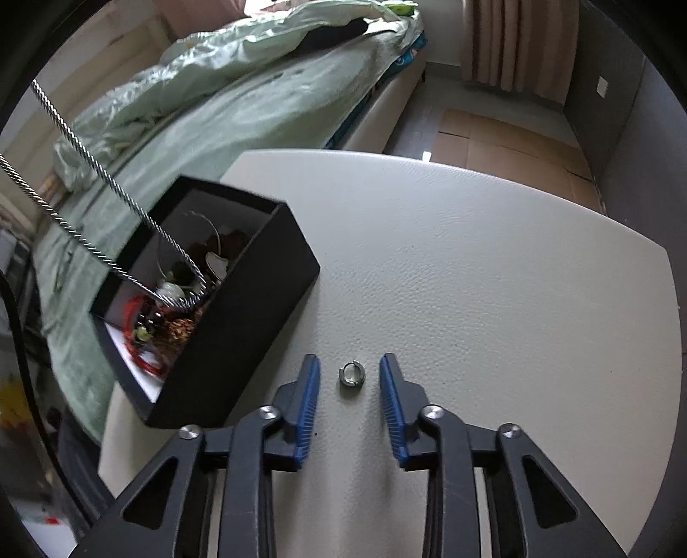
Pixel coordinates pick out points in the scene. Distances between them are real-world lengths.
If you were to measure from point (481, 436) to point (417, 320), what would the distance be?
0.07 meters

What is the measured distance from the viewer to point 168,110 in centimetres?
43.6

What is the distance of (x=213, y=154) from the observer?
0.25 metres

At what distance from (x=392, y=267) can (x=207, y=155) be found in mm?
268

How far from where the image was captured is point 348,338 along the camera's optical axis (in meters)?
0.14

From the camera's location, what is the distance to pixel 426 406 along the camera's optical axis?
84mm

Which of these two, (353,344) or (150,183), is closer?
(353,344)

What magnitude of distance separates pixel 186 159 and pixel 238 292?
288mm

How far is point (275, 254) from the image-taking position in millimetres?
114

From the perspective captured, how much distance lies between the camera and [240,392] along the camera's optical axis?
0.439 feet

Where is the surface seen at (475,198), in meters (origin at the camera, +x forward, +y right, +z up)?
(0.157, 0.088, 0.067)

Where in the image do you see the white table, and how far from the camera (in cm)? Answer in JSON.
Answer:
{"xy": [493, 279], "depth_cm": 13.4}

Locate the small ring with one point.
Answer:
(351, 372)

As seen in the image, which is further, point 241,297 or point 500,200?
point 500,200

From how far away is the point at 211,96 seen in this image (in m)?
0.39

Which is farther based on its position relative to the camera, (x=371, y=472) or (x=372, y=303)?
(x=372, y=303)

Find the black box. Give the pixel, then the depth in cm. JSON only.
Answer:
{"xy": [240, 310], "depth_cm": 10.8}

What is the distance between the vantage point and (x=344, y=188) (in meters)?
0.18

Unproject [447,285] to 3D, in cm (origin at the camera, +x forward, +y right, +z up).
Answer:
(13.8, 5.5, 0.6)

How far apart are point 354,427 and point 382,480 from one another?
31 mm
